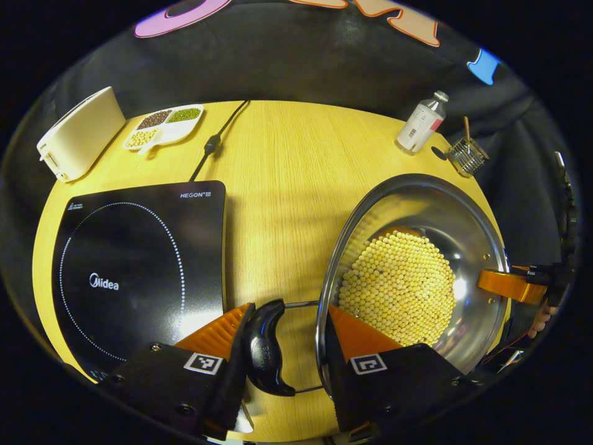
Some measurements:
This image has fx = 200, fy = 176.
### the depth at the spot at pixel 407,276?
7.5 in.

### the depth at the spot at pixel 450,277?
7.5 in.

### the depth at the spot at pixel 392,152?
13.6 in.

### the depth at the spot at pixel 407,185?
6.2 in.

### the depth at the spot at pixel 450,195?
6.6 in.

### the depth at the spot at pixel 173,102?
12.4 in.

